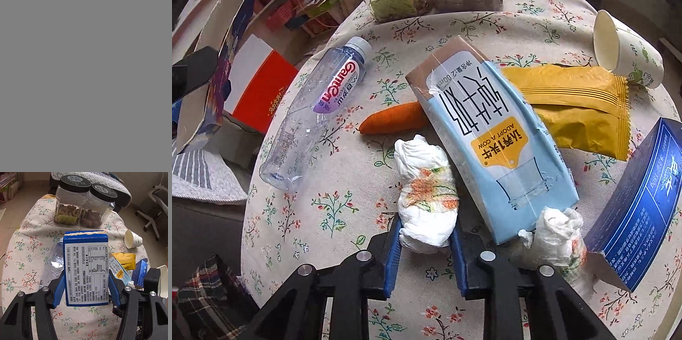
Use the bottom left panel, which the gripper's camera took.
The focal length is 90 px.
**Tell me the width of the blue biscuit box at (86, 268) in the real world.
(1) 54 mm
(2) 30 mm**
1

